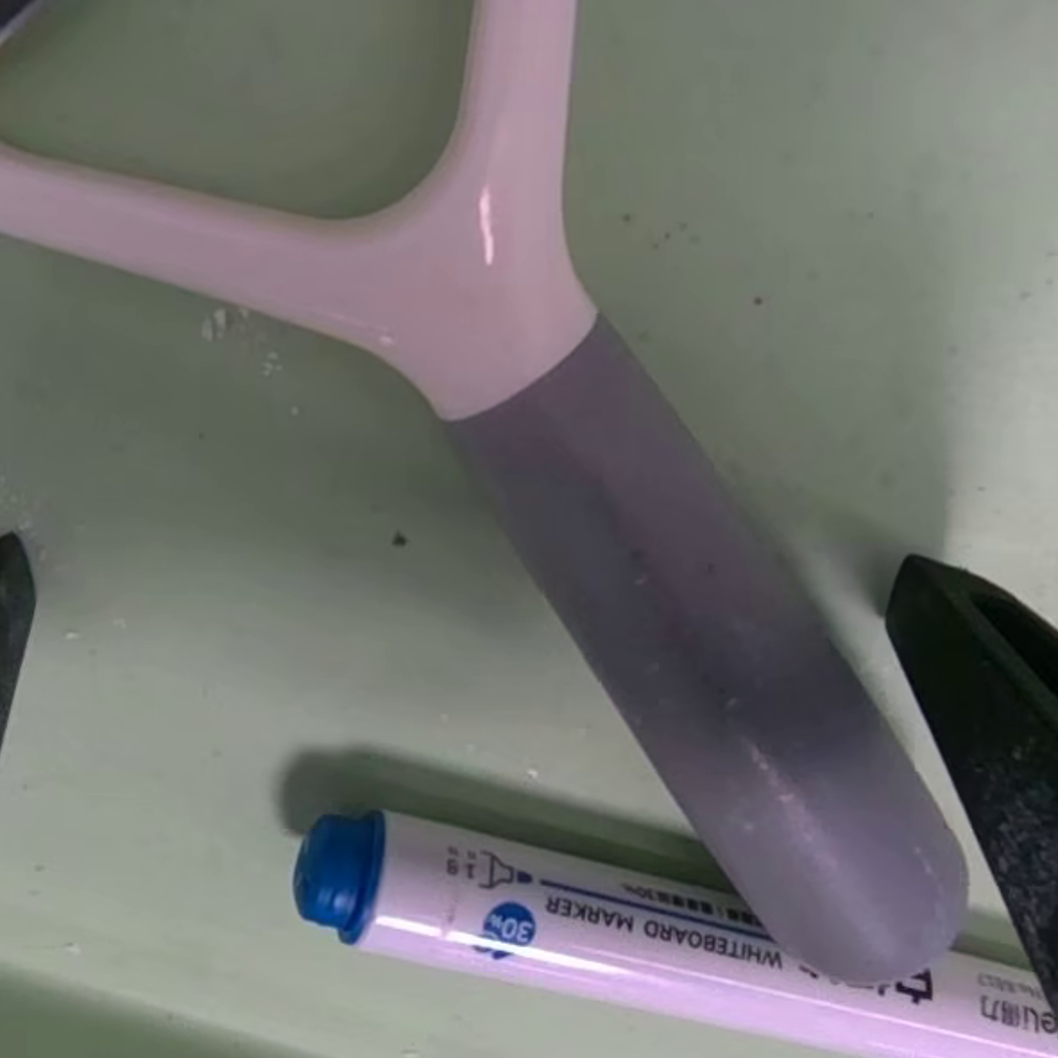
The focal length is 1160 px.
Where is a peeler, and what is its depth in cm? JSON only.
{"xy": [430, 280], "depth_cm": 9.7}
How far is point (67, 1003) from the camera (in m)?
0.157
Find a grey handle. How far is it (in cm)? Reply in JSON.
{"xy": [693, 620], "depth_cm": 10.9}
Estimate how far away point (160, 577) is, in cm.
12.6
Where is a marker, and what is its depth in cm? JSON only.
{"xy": [446, 897], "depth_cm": 13.0}
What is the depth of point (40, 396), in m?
0.116
